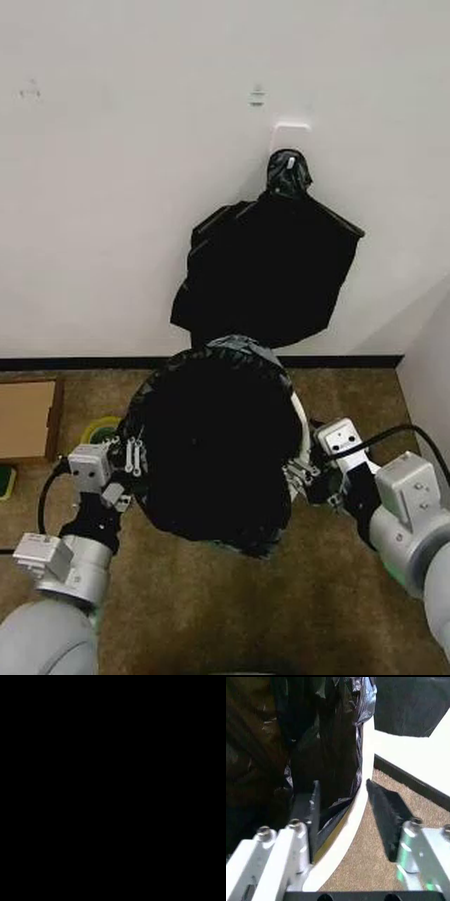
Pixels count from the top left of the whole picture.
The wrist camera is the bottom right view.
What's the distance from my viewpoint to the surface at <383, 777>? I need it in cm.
62.0 cm
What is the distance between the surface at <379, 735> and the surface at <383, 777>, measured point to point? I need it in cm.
15.5 cm
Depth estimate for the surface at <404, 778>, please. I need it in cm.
59.5 cm
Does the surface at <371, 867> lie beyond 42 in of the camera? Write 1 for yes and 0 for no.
0
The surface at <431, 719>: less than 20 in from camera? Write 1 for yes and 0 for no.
1
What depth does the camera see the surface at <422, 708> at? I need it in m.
0.347 m
